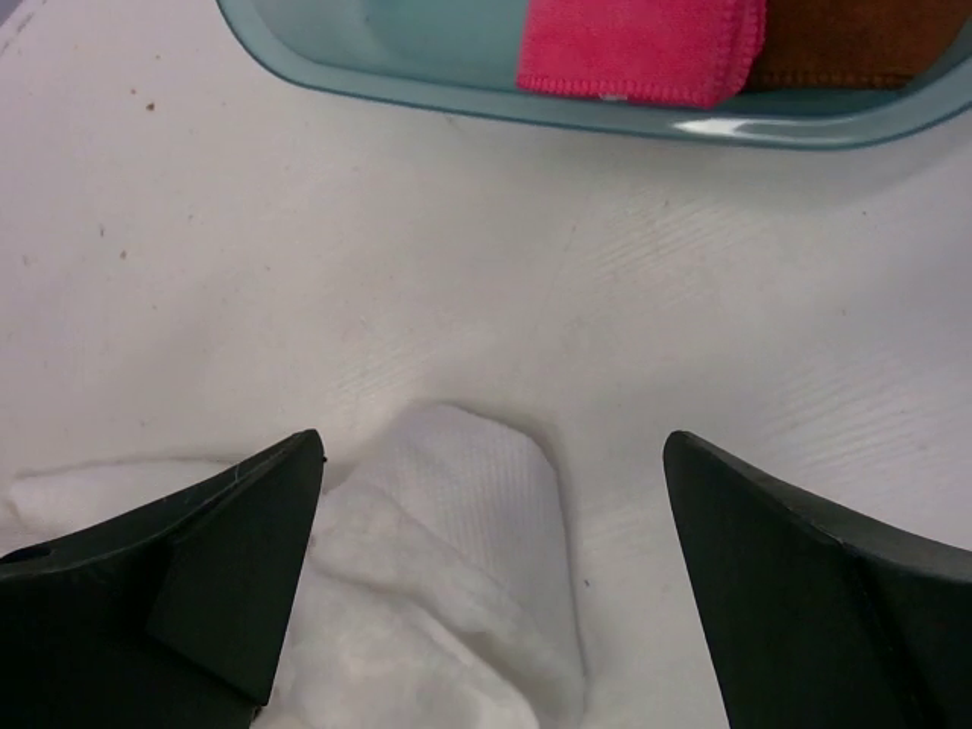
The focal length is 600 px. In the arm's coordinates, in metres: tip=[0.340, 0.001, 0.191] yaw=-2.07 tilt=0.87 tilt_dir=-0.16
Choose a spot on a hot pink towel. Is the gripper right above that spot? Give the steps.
Hot pink towel: pixel (656, 52)
Going straight down, the gripper lands at: (620, 383)
Gap right in the image ≈ 0.026 m
Gap up in the image ≈ 0.132 m
Image right, in the arm's axes = (cos(yaw), sin(yaw)) = (cos(-2.07), sin(-2.07)) = (-0.479, -0.878)
Image up, in the arm's axes = (-sin(yaw), cos(yaw)) = (0.878, -0.479)
Move = gap right * image right + gap up * image up = 0.026 * (-0.479, -0.878) + 0.132 * (0.878, -0.479) = (0.103, -0.086) m
Target = tip + move = (0.340, 0.001) + (0.103, -0.086) = (0.443, -0.085) m
Distance to move = sqrt(0.103^2 + (-0.086)^2) = 0.134 m
Lined up (within 0.02 m)? 0.134 >= 0.02, so no
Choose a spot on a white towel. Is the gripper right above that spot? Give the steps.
White towel: pixel (433, 615)
Going straight down, the gripper lands at: (620, 383)
Gap right in the image ≈ -0.074 m
Gap up in the image ≈ -0.106 m
Image right, in the arm's axes = (cos(yaw), sin(yaw)) = (cos(-2.07), sin(-2.07)) = (-0.479, -0.878)
Image up, in the arm's axes = (-sin(yaw), cos(yaw)) = (0.878, -0.479)
Move = gap right * image right + gap up * image up = -0.074 * (-0.479, -0.878) + (-0.106) * (0.878, -0.479) = (-0.058, 0.116) m
Target = tip + move = (0.340, 0.001) + (-0.058, 0.116) = (0.282, 0.117) m
Distance to move = sqrt((-0.058)^2 + 0.116^2) = 0.130 m
Lined up (within 0.02 m)? 0.130 >= 0.02, so no
